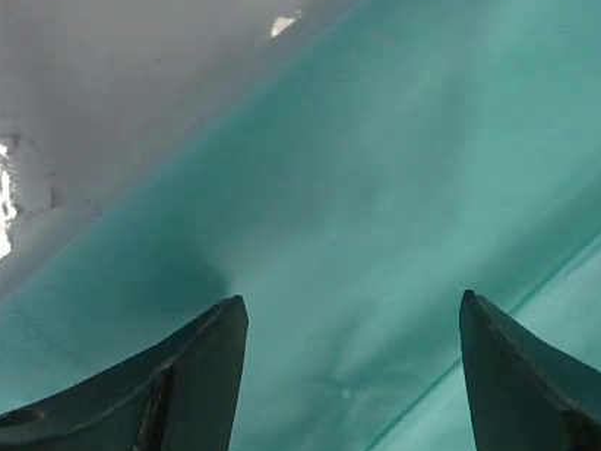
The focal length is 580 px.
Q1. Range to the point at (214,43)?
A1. 5.4 in

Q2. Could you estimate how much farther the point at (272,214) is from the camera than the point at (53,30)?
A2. 1.3 in

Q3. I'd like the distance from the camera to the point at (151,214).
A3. 5.9 in

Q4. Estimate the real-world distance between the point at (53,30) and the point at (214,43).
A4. 1.3 in

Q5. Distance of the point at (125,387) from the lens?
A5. 3.5 in

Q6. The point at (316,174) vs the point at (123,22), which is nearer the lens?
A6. the point at (123,22)

